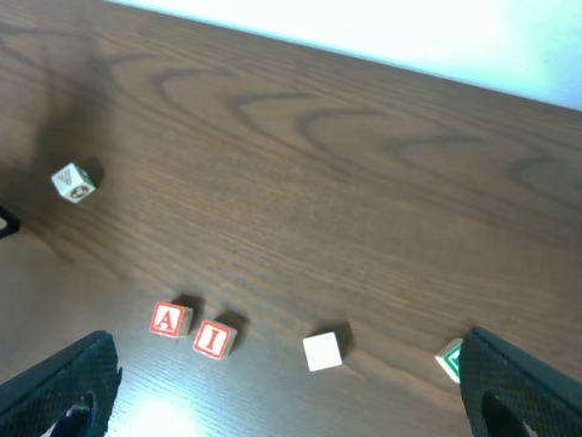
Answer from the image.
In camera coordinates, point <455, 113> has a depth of 45 centimeters.
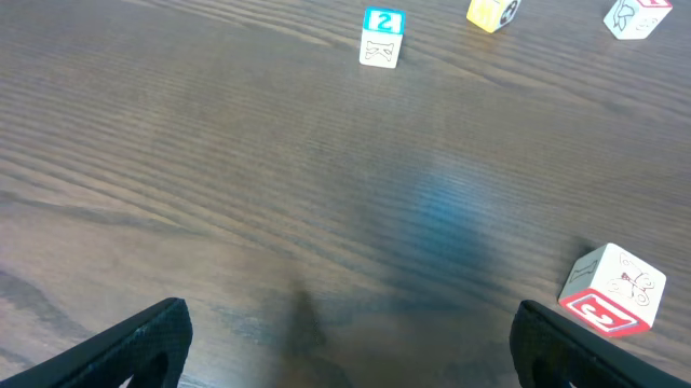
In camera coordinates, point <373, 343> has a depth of 17 centimeters.
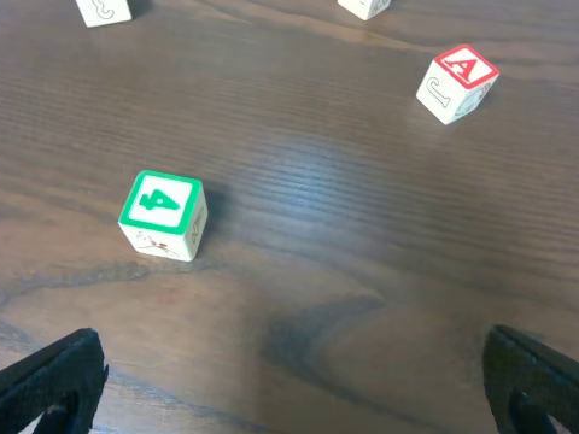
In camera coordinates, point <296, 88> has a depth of 25 centimeters.
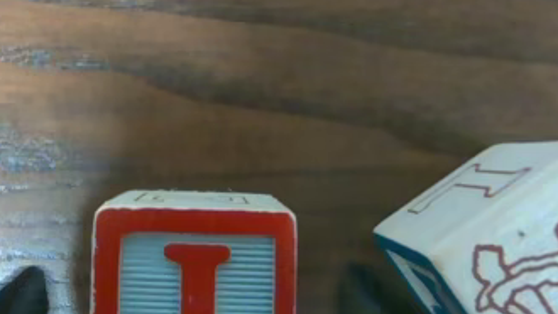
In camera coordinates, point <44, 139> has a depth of 11 centimeters.
